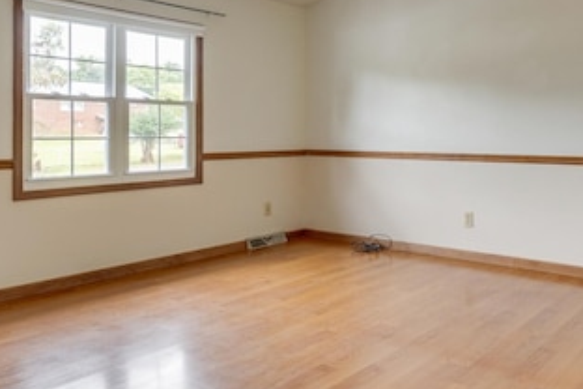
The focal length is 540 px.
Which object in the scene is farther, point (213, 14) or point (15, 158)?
point (213, 14)

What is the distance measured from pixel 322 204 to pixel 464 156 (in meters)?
1.67

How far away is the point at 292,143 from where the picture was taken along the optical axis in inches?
213

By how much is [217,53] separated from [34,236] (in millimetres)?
1913

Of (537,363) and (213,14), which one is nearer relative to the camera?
(537,363)

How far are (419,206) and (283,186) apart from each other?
1.42 m

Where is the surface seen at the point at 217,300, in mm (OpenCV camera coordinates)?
(-422, 645, 3676)

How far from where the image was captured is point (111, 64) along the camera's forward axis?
419 cm

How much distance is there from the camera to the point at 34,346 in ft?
10.2

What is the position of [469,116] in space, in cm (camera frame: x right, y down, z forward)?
(145, -63, 415)

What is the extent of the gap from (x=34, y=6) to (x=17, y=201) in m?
1.24

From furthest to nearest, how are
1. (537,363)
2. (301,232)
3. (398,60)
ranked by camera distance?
(301,232) → (398,60) → (537,363)

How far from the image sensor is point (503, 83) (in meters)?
3.90

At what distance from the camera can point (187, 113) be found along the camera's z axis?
4629 millimetres

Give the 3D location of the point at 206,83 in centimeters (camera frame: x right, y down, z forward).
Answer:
(-67, -95, 466)

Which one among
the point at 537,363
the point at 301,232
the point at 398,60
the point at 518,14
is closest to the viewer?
the point at 537,363

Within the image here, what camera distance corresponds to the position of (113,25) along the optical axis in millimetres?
4127

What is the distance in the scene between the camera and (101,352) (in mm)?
2970

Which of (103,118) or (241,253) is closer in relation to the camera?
(103,118)

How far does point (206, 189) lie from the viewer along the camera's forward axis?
4768mm

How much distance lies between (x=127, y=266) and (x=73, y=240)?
45 cm

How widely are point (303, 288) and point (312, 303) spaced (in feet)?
1.11

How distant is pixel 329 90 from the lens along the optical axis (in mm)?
5225
